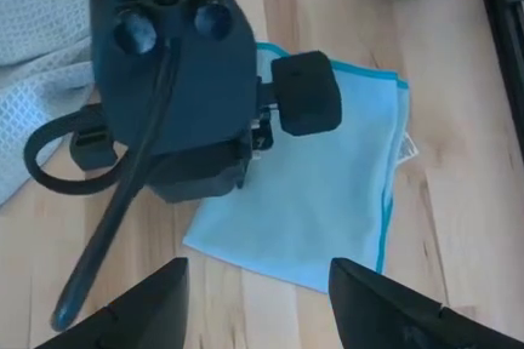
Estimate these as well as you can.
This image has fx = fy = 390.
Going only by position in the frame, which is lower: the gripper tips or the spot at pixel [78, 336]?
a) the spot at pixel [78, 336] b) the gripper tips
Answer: a) the spot at pixel [78, 336]
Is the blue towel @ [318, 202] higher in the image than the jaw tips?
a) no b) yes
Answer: b) yes
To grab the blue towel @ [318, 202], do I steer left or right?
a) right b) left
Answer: a) right
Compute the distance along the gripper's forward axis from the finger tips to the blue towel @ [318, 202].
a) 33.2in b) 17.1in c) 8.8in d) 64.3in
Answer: c) 8.8in
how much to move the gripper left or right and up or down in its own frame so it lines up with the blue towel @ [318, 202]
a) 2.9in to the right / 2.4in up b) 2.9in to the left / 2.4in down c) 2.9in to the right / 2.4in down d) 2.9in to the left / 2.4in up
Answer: c) 2.9in to the right / 2.4in down
